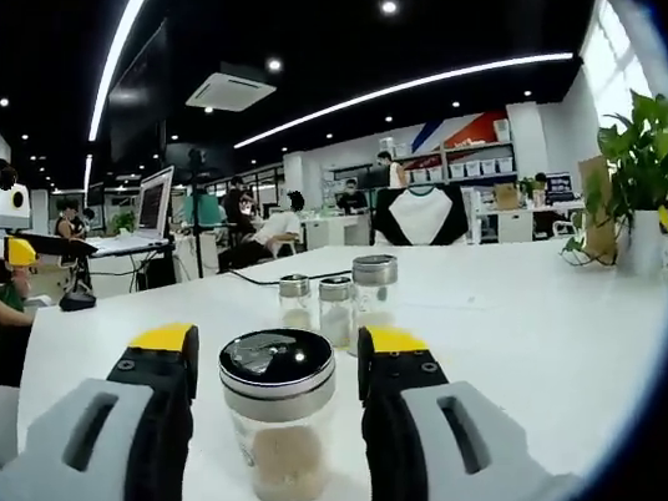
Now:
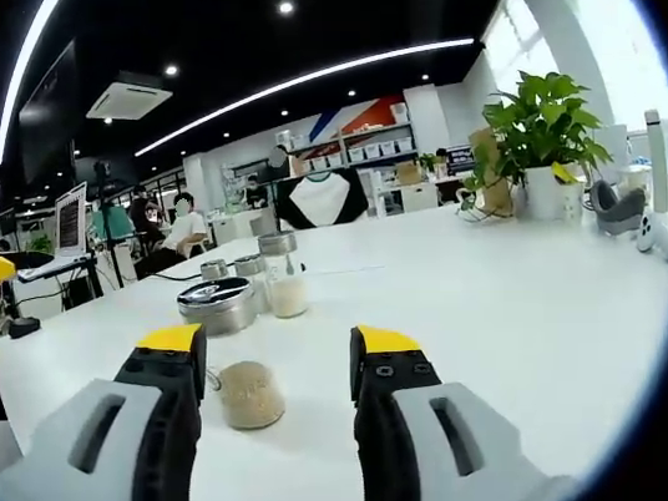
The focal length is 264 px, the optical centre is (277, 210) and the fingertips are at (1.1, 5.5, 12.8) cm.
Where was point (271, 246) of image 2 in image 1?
[367, 273]
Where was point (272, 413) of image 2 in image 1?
[310, 495]
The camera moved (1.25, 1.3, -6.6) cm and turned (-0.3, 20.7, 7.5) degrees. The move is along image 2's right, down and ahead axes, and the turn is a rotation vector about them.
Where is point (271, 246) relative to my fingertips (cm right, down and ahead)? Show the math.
Same point in image 1: (367, 273)
Lens distortion: too large to triangulate
Depth by eye ~ 35.6 cm
Right of the camera = (x - centre x) * depth / focal length = (271 - 277) * 35.6 / 264 = -0.8 cm
Down from the camera = (y - centre y) * depth / focal length = (246 - 210) * 35.6 / 264 = 4.9 cm
From the fingertips = (right, down, depth) - fingertips = (-0.8, 4.9, 35.6) - (1.1, 5.5, 12.8) = (-1.9, -0.6, 22.8) cm
Between the fingers? no
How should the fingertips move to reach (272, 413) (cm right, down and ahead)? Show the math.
Same point in image 1: (310, 495)
Lens distortion: too large to triangulate
Depth by eye ~ 16.0 cm
Right of the camera ~ -0.4 cm
Down from the camera ~ 15.8 cm
From the fingertips = (right, down, depth) - fingertips = (-0.4, 15.8, 16.0) - (1.1, 5.5, 12.8) = (-1.5, 10.3, 3.2) cm
Between the fingers? no
